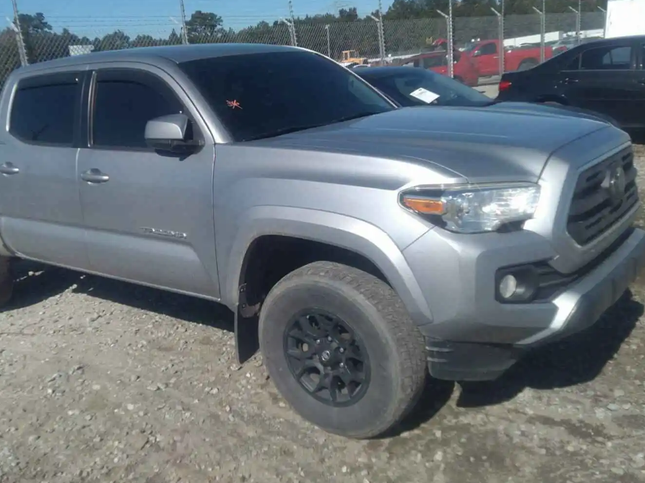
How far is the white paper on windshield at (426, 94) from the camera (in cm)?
760.9
